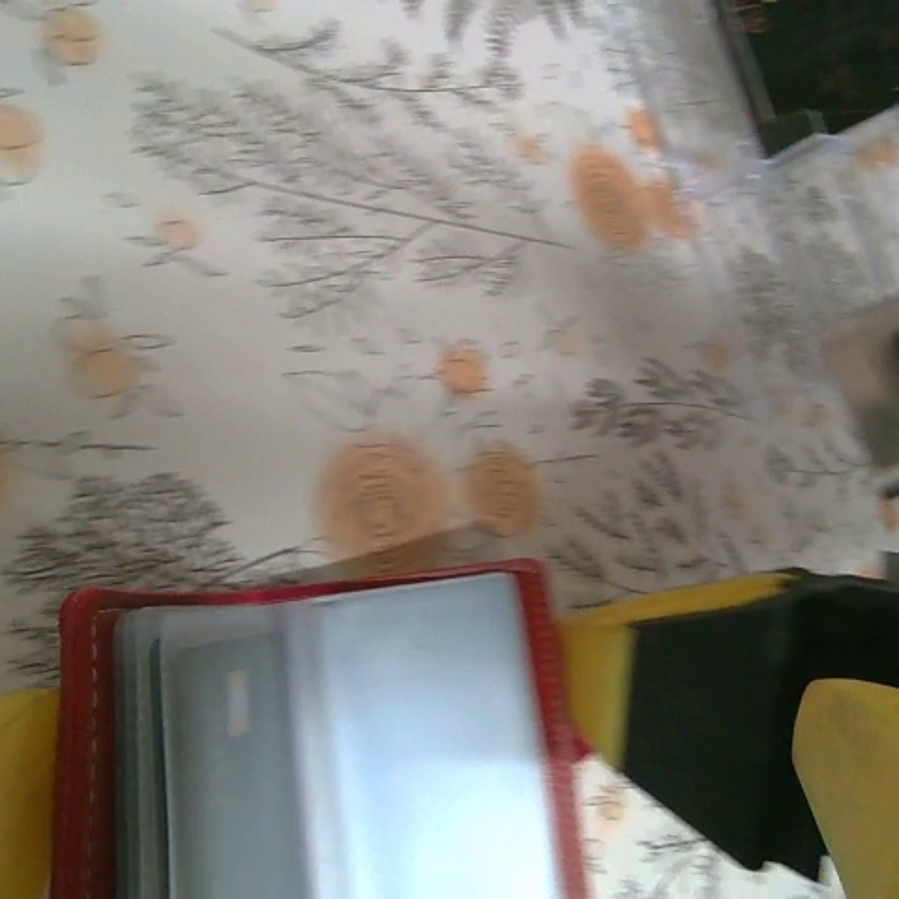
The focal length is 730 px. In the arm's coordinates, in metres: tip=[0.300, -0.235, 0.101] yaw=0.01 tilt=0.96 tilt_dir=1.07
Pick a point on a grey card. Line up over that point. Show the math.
Grey card: at (223, 751)
Where the gripper would land: (239, 717)
Error right in the image ≈ -0.003 m
Error up in the image ≈ -0.007 m
Image right, in the arm's axes = (cos(yaw), sin(yaw)) = (cos(0.01), sin(0.01)) = (1.000, 0.010)
Image up, in the arm's axes = (-sin(yaw), cos(yaw)) = (-0.010, 1.000)
Move = error right · image right + error up · image up = -0.003 · (1.000, 0.010) + (-0.007) · (-0.010, 1.000) = (-0.003, -0.007) m
Target = tip + move = (0.300, -0.235) + (-0.003, -0.007) = (0.297, -0.242) m
Length of the move = √((-0.003)² + (-0.007)²) = 0.008 m
Lined up already (within 0.02 m)? 0.008 < 0.02, so yes
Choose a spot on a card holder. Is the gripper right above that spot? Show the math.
Card holder: at (549, 677)
Where the gripper would land: (239, 717)
Error right in the image ≈ 0.079 m
Error up in the image ≈ 0.008 m
Image right, in the arm's axes = (cos(yaw), sin(yaw)) = (cos(0.01), sin(0.01)) = (1.000, 0.010)
Image up, in the arm's axes = (-sin(yaw), cos(yaw)) = (-0.010, 1.000)
Move = error right · image right + error up · image up = 0.079 · (1.000, 0.010) + 0.008 · (-0.010, 1.000) = (0.079, 0.009) m
Target = tip + move = (0.300, -0.235) + (0.079, 0.009) = (0.379, -0.226) m
Length of the move = √(0.079² + 0.009²) = 0.080 m
Lined up (within 0.02 m)? 0.080 ≥ 0.02, so no
